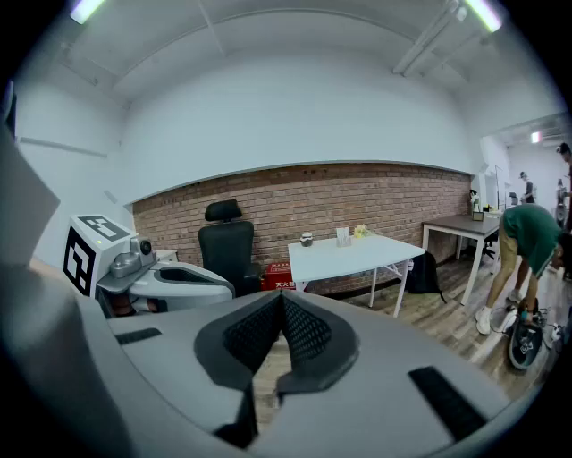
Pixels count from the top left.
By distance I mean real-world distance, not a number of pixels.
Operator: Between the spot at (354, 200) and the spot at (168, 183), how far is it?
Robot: 1.85m
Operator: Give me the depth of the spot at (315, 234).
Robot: 1.27m
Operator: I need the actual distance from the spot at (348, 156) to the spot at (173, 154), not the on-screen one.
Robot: 1.66m
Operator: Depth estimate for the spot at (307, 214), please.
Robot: 1.24m
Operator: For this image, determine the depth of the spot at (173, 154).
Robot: 1.03m
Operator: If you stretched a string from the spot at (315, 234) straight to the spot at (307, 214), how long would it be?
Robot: 0.21m
